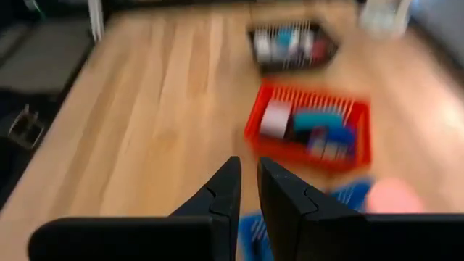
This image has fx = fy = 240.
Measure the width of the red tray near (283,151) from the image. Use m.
Around 0.155 meters.

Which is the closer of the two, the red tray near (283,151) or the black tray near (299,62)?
The red tray.

